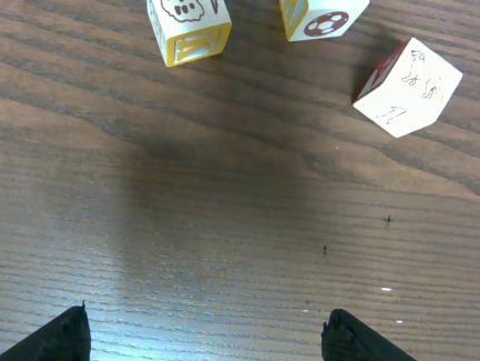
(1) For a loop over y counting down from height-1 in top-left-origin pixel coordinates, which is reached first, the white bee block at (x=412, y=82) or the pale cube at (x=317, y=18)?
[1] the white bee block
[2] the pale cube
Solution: 1
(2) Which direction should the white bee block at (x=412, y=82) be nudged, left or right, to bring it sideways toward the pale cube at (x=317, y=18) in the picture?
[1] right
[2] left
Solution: 2
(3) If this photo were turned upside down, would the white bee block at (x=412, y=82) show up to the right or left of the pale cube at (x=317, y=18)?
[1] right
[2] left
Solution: 2
